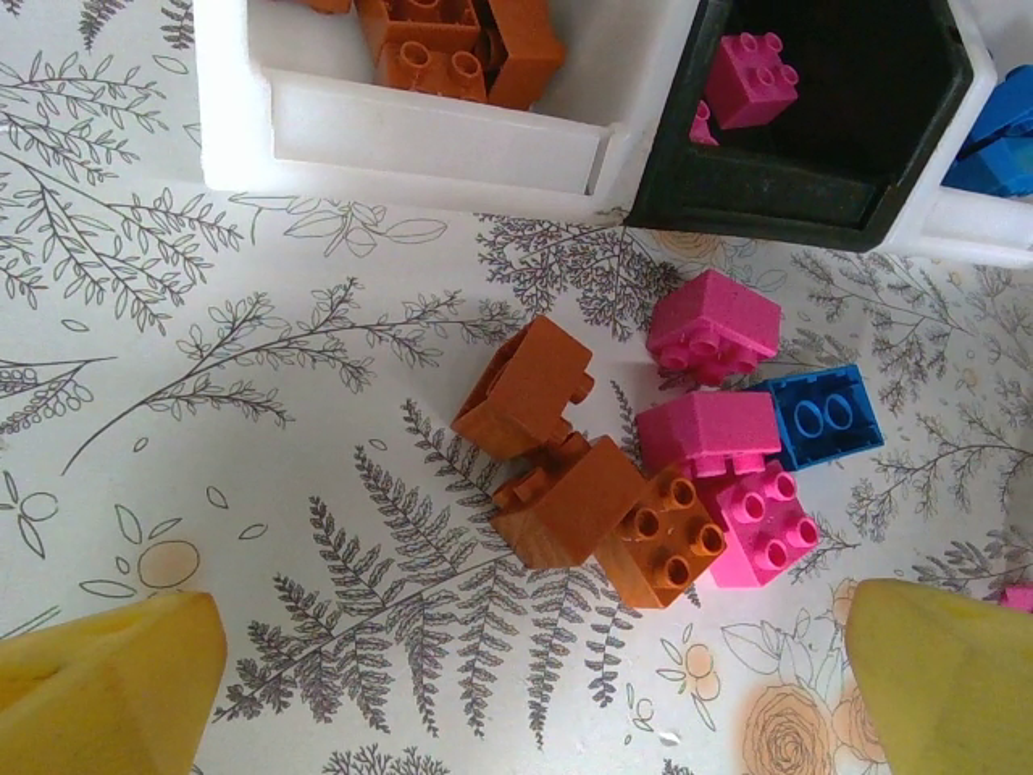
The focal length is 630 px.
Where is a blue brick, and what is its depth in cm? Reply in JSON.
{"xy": [823, 407], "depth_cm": 22.3}
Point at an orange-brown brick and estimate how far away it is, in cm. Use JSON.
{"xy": [557, 512], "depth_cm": 15.9}
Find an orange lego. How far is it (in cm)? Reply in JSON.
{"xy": [510, 412], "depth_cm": 16.2}
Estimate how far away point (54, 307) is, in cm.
15.3
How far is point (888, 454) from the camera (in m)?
0.262
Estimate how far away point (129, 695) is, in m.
0.075
